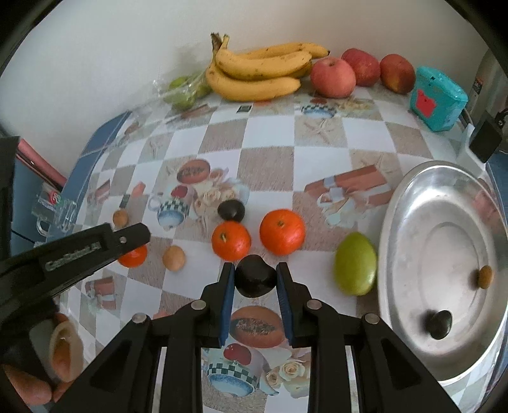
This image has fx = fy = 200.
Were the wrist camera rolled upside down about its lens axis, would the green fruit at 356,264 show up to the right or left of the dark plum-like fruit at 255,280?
left
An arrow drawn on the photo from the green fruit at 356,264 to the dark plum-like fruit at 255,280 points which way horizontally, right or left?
left
